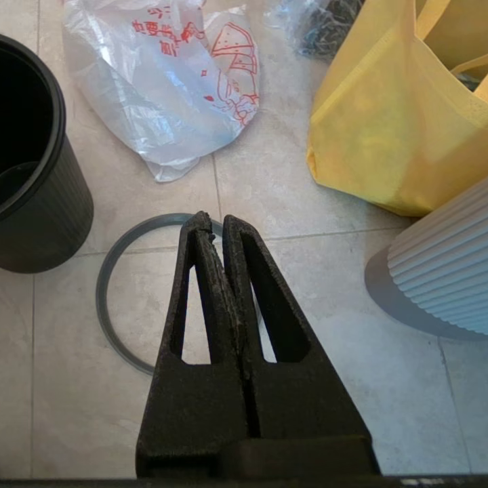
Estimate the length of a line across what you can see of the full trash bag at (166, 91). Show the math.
Real span: about 27.8 cm
Edges: (80, 91), (259, 91)
Apparent span = 259 - 80 = 179 px
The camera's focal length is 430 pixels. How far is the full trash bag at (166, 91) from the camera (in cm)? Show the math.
Depth = focal length * real span / apparent span = 430 * 27.8 / 179 = 66.8 cm
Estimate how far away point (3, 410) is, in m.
0.607
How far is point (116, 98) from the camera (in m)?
0.617
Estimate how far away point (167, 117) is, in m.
0.632
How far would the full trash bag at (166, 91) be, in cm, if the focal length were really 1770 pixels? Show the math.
Depth = focal length * real span / apparent span = 1770 * 27.8 / 179 = 274.9 cm
